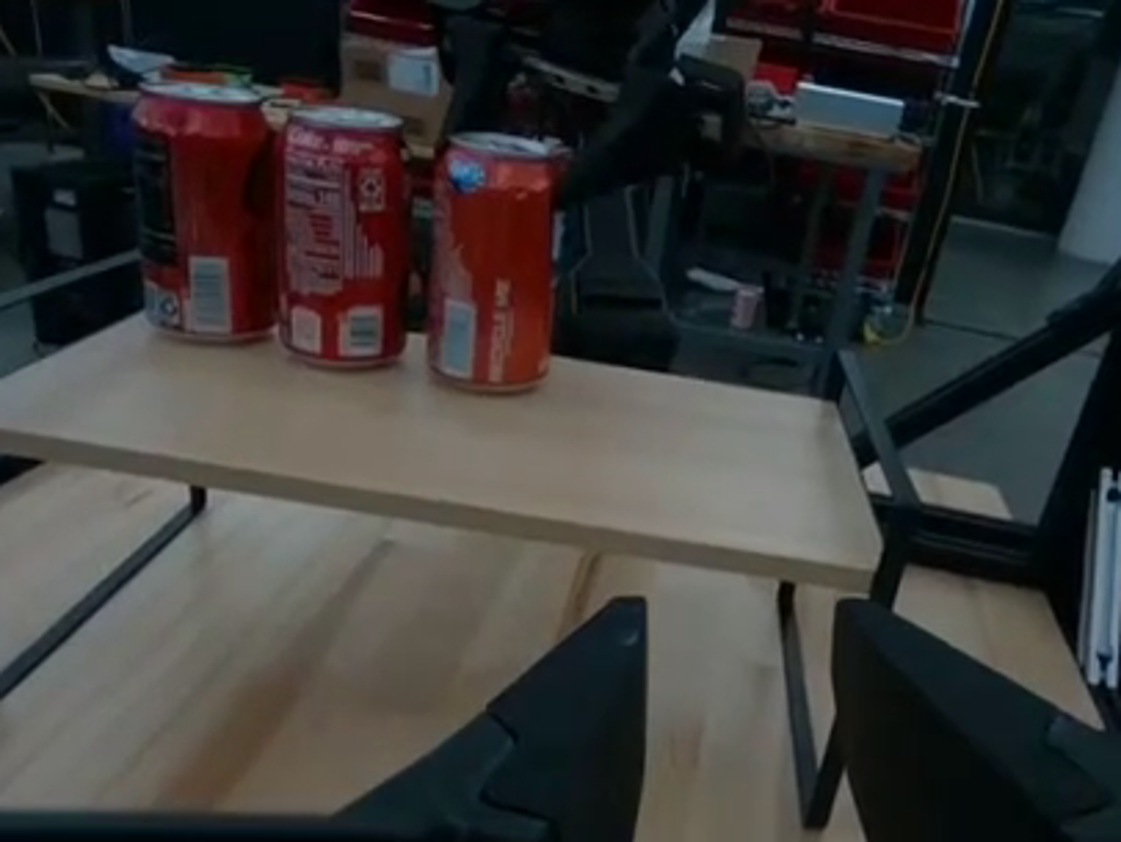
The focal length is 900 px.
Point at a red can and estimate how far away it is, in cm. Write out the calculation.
Pixel: (202, 133)
Edges: (199, 82), (207, 339)
Apparent span = √((207 − 199)² + (339 − 82)²) = 257 px
Real span ≈ 12.6 cm
Distance from the camera = focal length × real span / apparent span = 900 × 12.6 / 257 = 44.1 cm
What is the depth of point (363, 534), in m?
0.599
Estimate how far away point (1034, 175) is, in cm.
487.1
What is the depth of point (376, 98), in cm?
257.3
